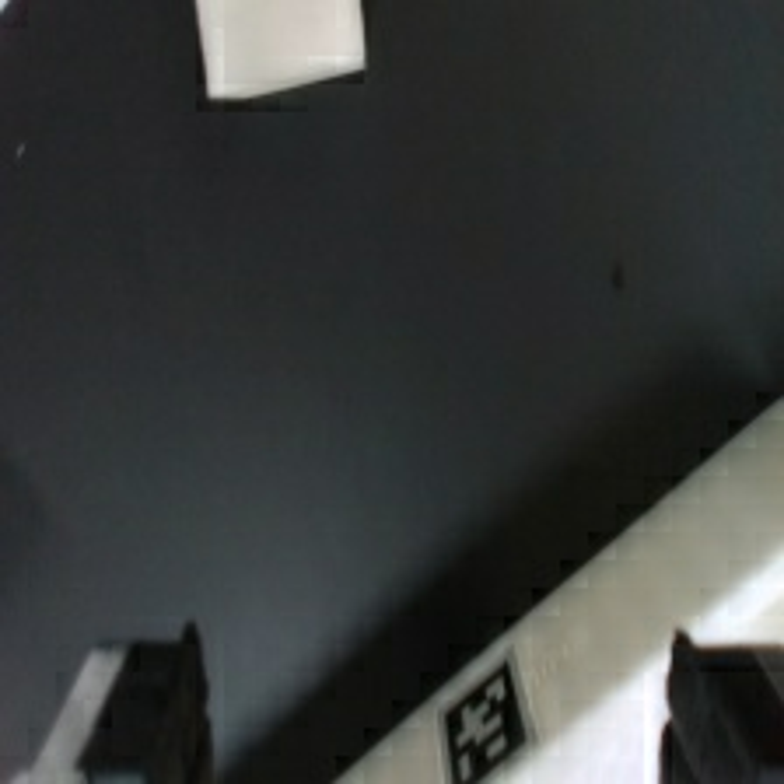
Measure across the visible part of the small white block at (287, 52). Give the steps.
True size ~ 3.2 cm
Edge pixels: (201, 52), (365, 52)
Size in pixels = 365 - 201 = 164 px
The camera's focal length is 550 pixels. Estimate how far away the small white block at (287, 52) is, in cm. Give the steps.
Depth = focal length * true size / size in pixels = 550 * 3.2 / 164 = 10.7 cm
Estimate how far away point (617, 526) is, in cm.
15.8
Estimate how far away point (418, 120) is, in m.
0.139
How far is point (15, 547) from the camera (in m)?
0.152
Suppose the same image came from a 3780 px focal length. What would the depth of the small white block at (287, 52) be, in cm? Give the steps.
Depth = focal length * true size / size in pixels = 3780 * 3.2 / 164 = 73.8 cm
